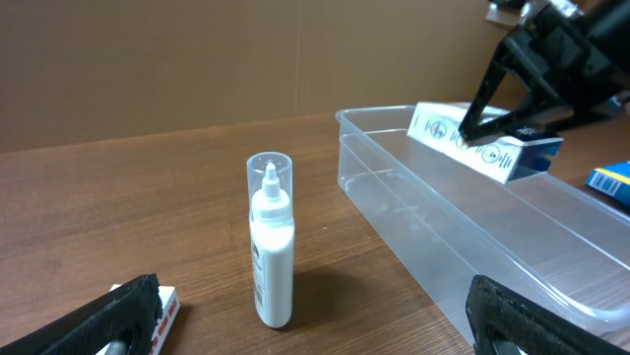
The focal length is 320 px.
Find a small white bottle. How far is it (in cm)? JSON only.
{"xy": [271, 246], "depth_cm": 20.7}
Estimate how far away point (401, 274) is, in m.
0.310
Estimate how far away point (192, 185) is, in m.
0.424
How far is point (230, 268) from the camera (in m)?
0.307
